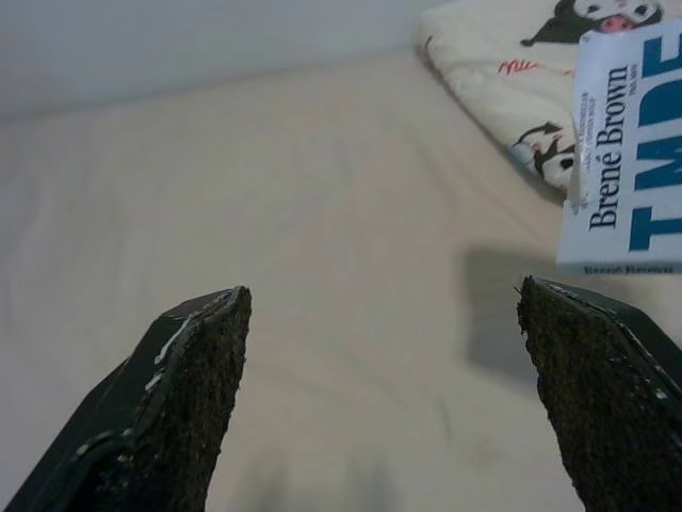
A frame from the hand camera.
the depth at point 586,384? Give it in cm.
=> I'd estimate 7.6 cm.
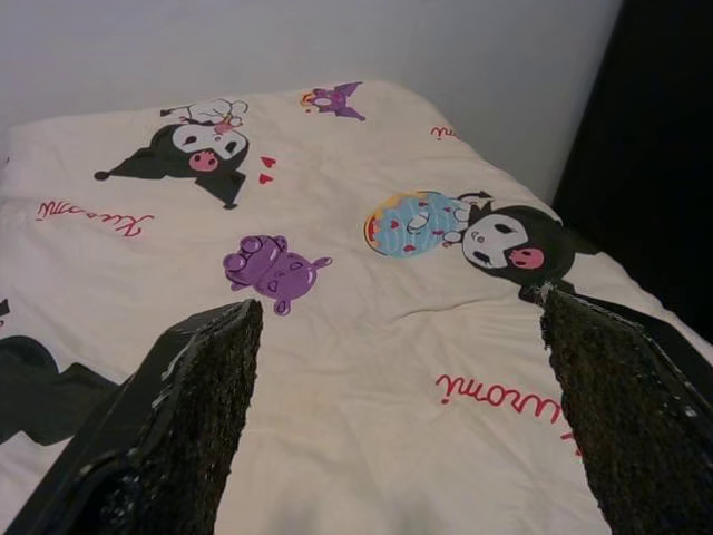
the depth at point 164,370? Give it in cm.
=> I'd estimate 7.0 cm.
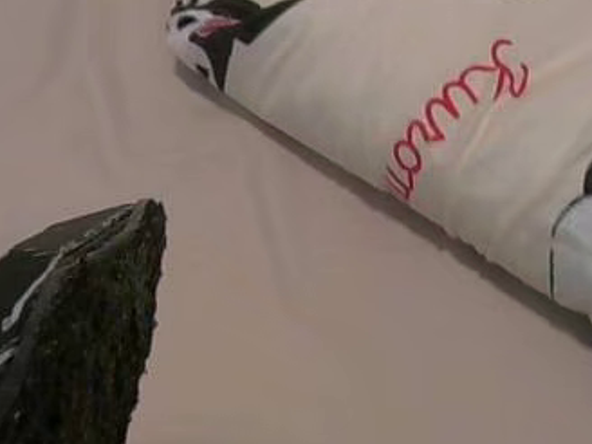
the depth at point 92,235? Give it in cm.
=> I'd estimate 8.9 cm.
